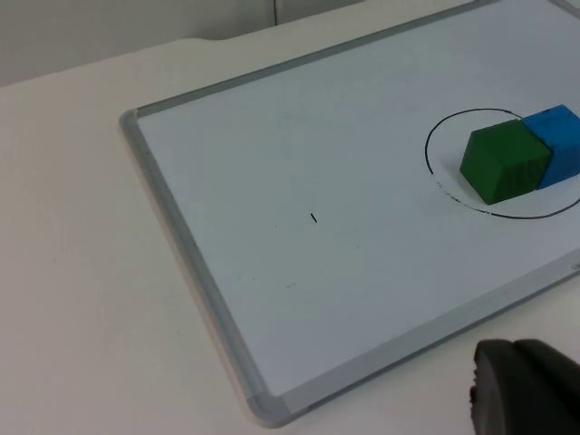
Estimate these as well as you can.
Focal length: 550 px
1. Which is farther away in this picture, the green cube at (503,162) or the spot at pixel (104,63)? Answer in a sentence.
Comparing the spot at pixel (104,63) and the green cube at (503,162), the more distant object is the spot at pixel (104,63).
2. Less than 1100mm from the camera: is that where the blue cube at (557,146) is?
Yes
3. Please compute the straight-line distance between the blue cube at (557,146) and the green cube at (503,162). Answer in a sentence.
A straight line from the blue cube at (557,146) to the green cube at (503,162) would be 53mm long.
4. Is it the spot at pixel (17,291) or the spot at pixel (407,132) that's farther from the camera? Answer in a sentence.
Comparing the spot at pixel (407,132) and the spot at pixel (17,291), the more distant object is the spot at pixel (407,132).
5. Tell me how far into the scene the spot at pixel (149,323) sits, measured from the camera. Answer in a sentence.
Seen from the camera, the spot at pixel (149,323) lies at a depth of 445mm.
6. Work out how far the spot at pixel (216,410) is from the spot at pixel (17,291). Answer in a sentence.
distance from the spot at pixel (216,410) to the spot at pixel (17,291) is roughly 206mm
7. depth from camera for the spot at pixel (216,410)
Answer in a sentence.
Looking through the camera, the spot at pixel (216,410) is about 395mm away.
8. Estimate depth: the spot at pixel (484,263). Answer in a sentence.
From the look of it, the spot at pixel (484,263) is 470mm from the camera.
